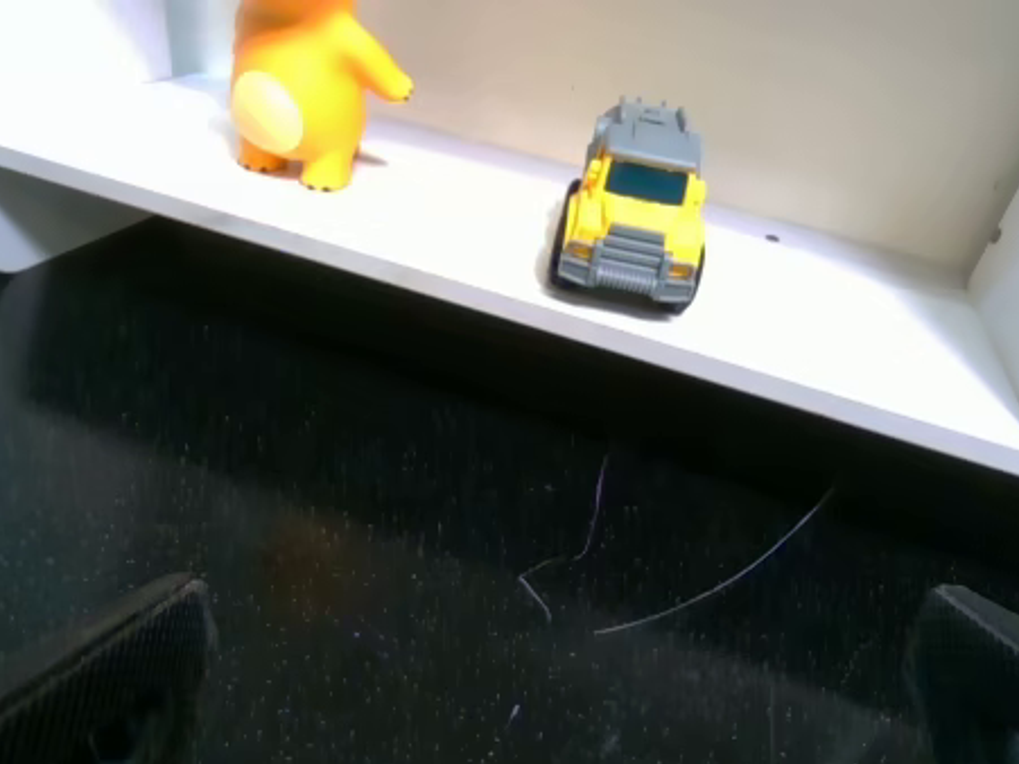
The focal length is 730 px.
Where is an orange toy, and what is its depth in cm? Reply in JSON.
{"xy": [310, 57], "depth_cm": 34.0}
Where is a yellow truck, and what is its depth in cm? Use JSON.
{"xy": [631, 227], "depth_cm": 28.7}
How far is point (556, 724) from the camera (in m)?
0.25
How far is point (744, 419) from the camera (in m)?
0.43
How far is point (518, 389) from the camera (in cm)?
41.8
